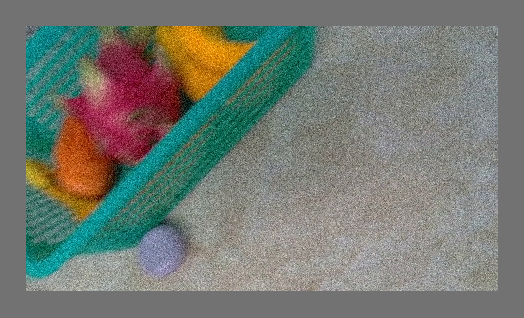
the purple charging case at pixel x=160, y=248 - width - 5 cm
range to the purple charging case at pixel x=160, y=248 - 32 cm
